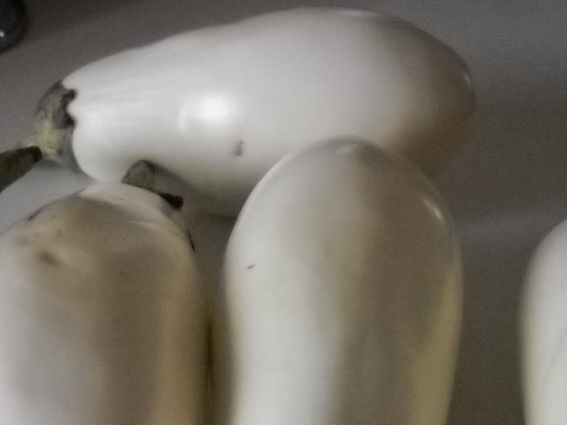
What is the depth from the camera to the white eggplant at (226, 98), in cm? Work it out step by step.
Opposite edges: (43, 154), (470, 73)
Actual size parallel to the image plane ≈ 17.4 cm
Apparent size = √((470 − 43)² + (154 − 73)²) = 435 px
Focal length ≈ 1150 px
Depth = focal length × actual size / apparent size = 1150 × 17.4 / 435 = 46.0 cm
